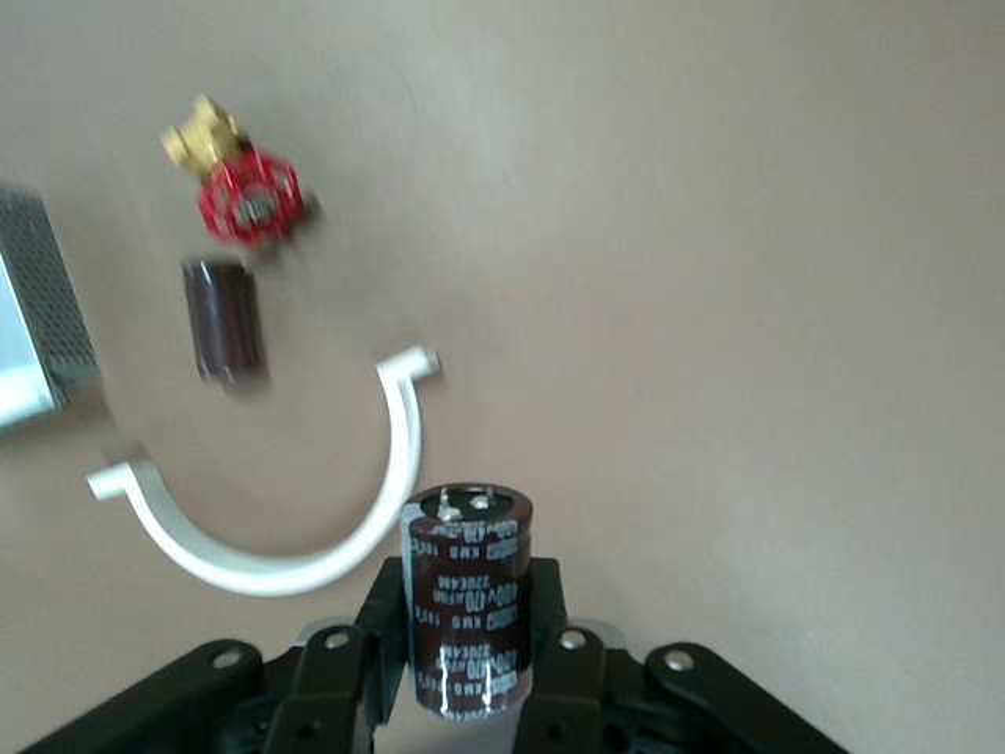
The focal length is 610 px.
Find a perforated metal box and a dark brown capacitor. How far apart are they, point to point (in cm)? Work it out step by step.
Perforated metal box: pixel (27, 314), depth: about 31.1 cm
Dark brown capacitor: pixel (467, 589), depth: about 13.1 cm
Difference across the image: about 25.2 cm
Depth difference = 31.1 - 13.1 = 18.0 cm
Total distance = sqrt(difference across the image^2 + depth difference^2) = sqrt(25.2^2 + 18.0^2) = 31.0 cm
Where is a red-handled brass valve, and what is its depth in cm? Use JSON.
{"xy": [247, 201], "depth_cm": 29.4}
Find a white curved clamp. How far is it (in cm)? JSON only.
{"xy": [319, 569], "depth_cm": 31.7}
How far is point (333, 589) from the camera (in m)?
0.338
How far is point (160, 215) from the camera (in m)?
0.337
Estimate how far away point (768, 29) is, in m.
0.299
